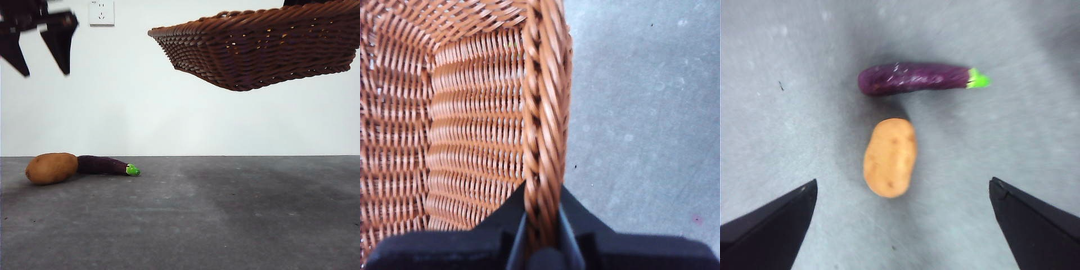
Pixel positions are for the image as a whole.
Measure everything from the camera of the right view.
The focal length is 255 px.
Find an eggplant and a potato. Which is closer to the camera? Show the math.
Eggplant: pixel (917, 78), depth ≈ 31.7 cm
Potato: pixel (890, 157), depth ≈ 28.1 cm
Compare the depths: 28.1 < 31.7
Closer to the camera: potato
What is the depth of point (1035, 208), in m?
0.097
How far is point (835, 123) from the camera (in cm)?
34.5
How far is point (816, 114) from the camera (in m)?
0.348
